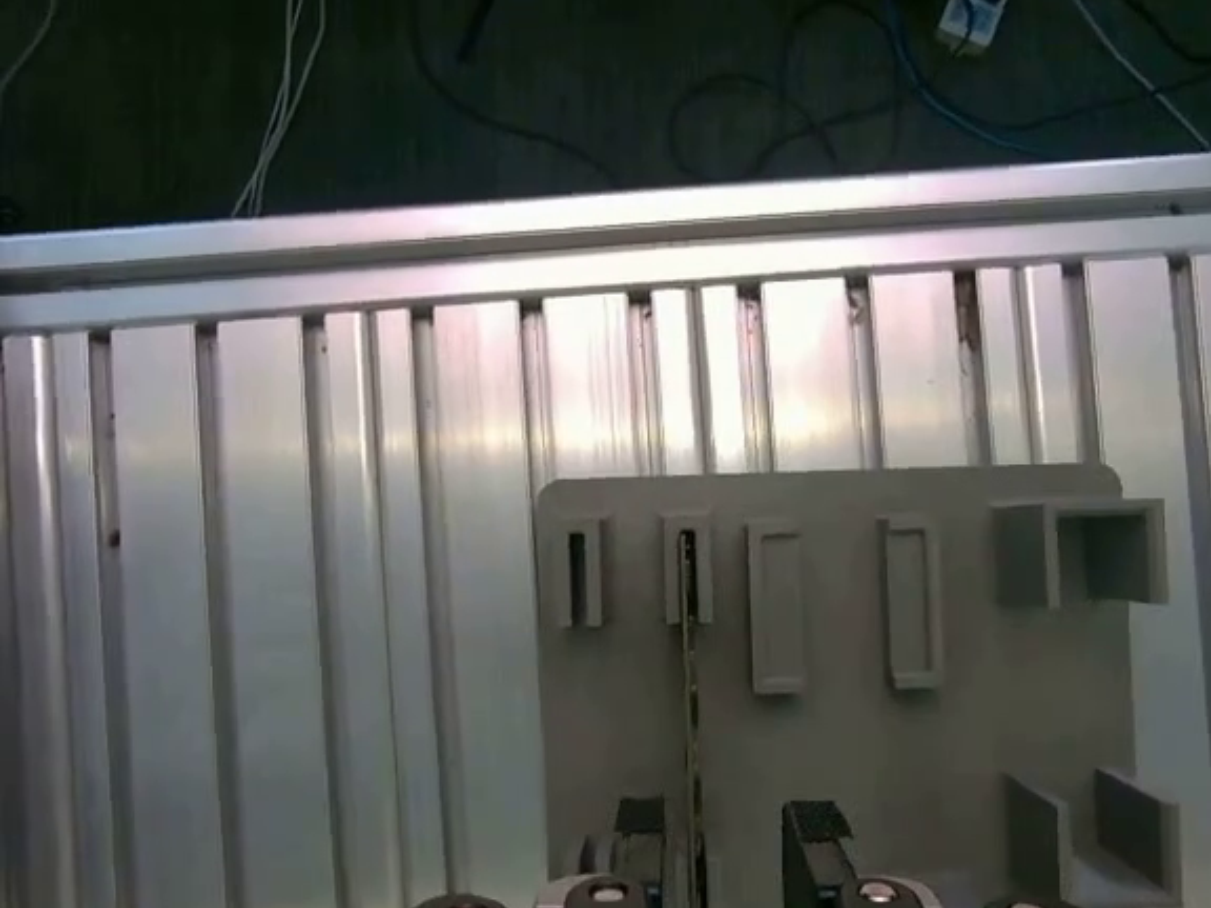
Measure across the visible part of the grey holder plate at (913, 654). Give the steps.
True size ≈ 20.5 cm
Edges: (545, 743), (1131, 724)
Size in pixels = √((1131 − 545)² + (743 − 724)²) = 586 px
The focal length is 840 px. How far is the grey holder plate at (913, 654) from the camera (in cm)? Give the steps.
Distance from the camera = focal length × true size ÷ size in pixels = 840 × 20.5 ÷ 586 = 29.4 cm
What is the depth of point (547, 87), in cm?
112.7
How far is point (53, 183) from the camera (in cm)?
114.7
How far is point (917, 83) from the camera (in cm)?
113.0
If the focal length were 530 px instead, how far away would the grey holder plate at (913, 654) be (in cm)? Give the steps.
Distance from the camera = focal length × true size ÷ size in pixels = 530 × 20.5 ÷ 586 = 18.5 cm
